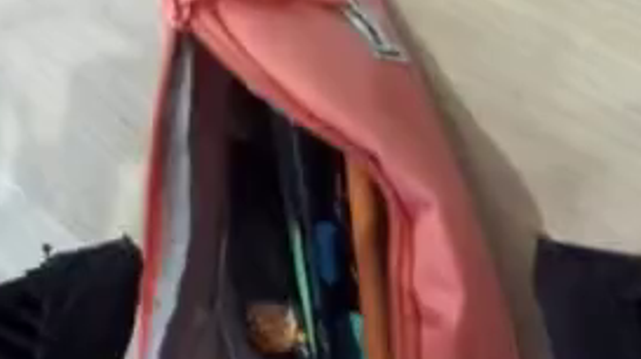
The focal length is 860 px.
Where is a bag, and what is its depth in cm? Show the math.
Pixel: (292, 83)
Edge pixels: (146, 219), (486, 238)
Size in the image = √((486 - 146)² + (238 - 219)²) = 341 px
Real size ≈ 11.1 cm
Depth = focal length × real size / size in the image = 860 × 11.1 / 341 = 28.0 cm
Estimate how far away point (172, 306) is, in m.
0.278
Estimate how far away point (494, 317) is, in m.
0.271
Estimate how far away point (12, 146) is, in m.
0.455
